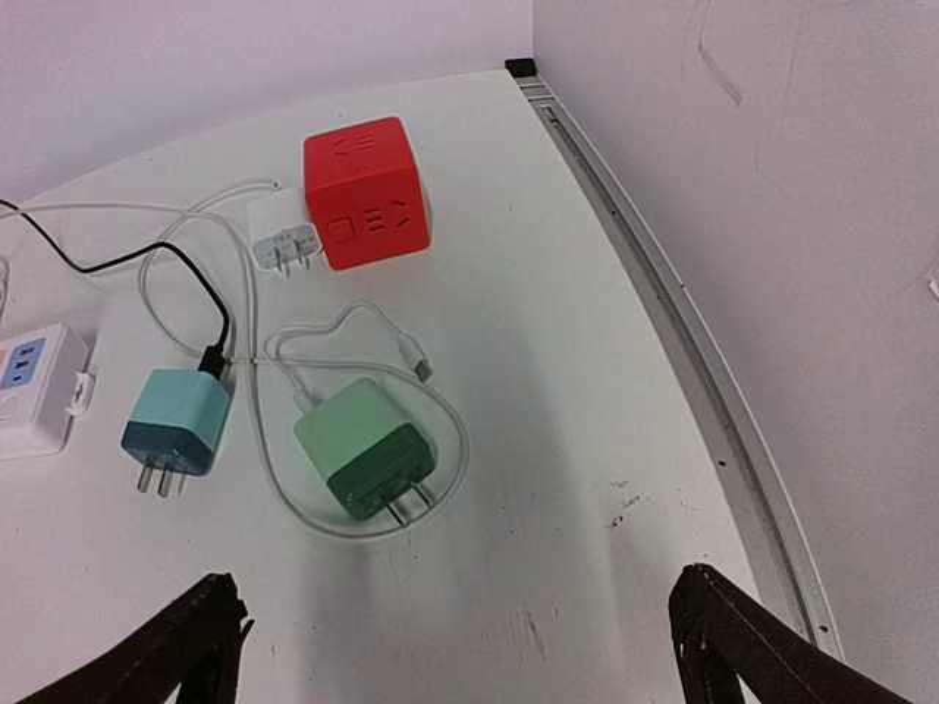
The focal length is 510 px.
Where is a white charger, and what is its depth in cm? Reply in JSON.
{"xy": [47, 387], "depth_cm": 21.8}
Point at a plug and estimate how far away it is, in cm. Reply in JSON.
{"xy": [181, 411], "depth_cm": 20.9}
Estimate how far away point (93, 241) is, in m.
0.337
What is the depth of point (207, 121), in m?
0.441
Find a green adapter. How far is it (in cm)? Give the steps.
Pixel: (360, 439)
Opposite edges: (334, 396), (398, 496)
Span in the image = √((398 − 334)² + (496 − 396)²) = 119 px
Real span ≈ 4.8 cm
Distance = focal length × real span / span in the image = 510 × 4.8 / 119 = 20.6 cm
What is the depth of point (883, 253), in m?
0.128
